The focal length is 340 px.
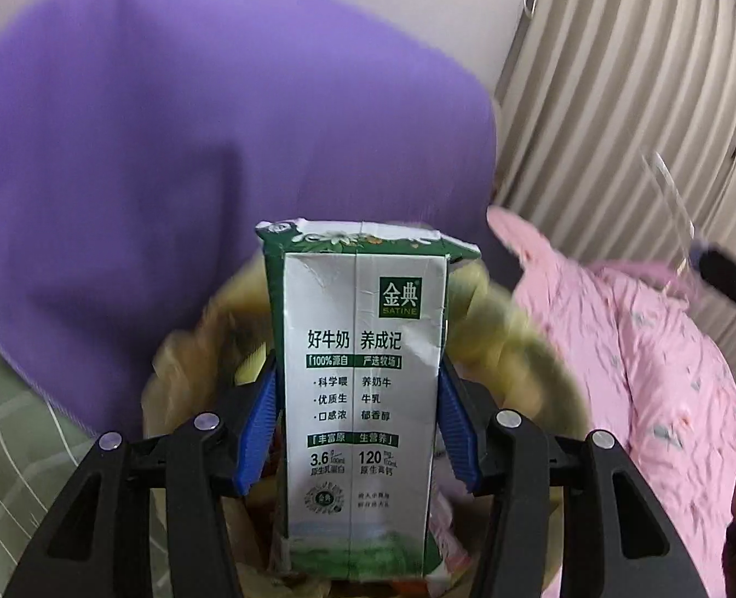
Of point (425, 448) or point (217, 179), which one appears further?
point (217, 179)

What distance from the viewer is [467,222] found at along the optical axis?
31.24 inches

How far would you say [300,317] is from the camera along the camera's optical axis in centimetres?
10.2

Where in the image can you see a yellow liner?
(517, 343)

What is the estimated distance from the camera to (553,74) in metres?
1.009

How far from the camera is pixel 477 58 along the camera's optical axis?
0.780 meters

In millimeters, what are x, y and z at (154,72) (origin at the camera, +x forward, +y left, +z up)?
(114, 106, 112)

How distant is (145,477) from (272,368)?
53 millimetres

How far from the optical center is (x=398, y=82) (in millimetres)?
283

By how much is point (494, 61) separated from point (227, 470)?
1.385m

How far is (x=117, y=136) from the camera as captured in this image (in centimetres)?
11.9

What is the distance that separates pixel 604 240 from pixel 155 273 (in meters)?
1.646

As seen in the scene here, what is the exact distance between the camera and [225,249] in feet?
0.589

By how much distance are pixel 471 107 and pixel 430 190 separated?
281mm

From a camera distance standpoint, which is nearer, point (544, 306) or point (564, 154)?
point (544, 306)

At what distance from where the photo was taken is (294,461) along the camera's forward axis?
98 millimetres

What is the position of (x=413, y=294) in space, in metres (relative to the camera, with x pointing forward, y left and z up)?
(0.103, -0.014, 0.001)

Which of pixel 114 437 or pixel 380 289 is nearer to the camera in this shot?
pixel 114 437

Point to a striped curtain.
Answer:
(659, 63)
